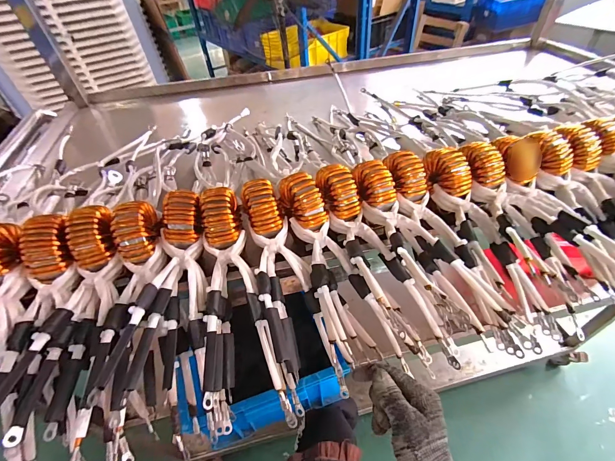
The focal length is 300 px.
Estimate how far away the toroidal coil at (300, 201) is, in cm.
39.3
